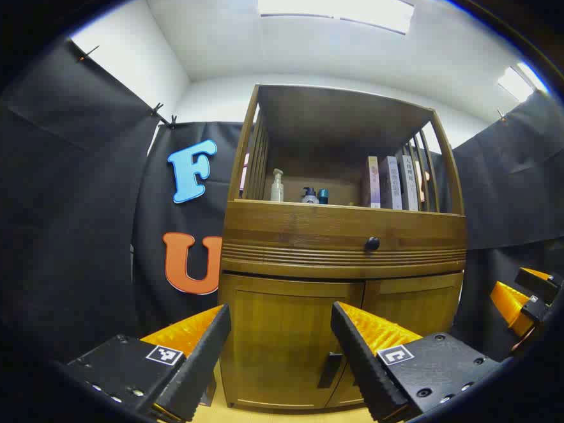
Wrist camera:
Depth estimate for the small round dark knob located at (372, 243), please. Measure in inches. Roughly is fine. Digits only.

13

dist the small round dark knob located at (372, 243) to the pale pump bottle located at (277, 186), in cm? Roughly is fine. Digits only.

44

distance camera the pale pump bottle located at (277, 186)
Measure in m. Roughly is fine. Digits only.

0.70

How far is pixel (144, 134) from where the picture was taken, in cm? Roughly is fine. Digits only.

71

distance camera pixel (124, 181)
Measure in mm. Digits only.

646

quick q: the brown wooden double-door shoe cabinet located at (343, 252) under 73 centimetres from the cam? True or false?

true

